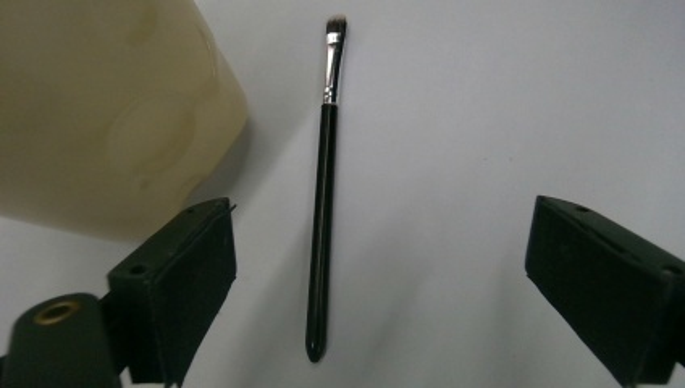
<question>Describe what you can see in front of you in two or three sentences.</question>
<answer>A slim brush with a black handle, a silvery metal band and short dark bristles lies on a plain pale grey surface between two black gripper fingers. At the upper left is part of a large cream-coloured object with rounded corners and faint marks on its side.</answer>
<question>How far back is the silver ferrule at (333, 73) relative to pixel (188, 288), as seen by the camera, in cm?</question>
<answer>9.0</answer>
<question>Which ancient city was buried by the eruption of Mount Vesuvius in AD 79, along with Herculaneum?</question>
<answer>Pompeii</answer>
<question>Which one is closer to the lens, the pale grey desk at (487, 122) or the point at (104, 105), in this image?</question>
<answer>point at (104, 105)</answer>
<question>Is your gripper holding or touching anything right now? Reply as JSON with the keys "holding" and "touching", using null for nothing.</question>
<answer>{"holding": null, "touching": null}</answer>
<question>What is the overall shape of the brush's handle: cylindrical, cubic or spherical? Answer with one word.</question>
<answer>Cylindrical</answer>
